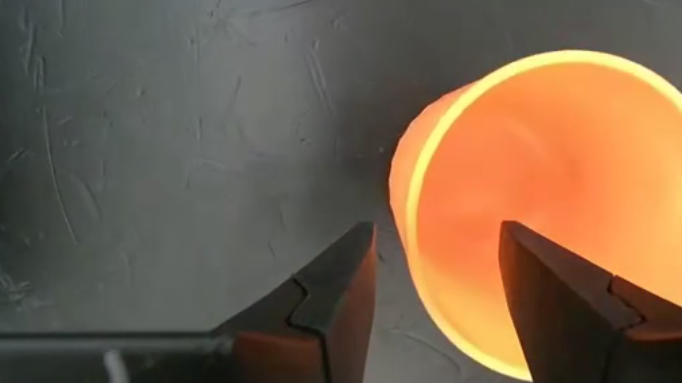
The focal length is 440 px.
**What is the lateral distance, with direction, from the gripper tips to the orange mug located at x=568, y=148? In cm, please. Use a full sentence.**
The side offset from the fingertips to the orange mug located at x=568, y=148 works out to 6.0 cm right.

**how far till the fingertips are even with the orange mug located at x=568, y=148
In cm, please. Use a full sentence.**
The forward offset of the orange mug located at x=568, y=148 from the gripper's fingertips along the tool axis is 7.9 cm.

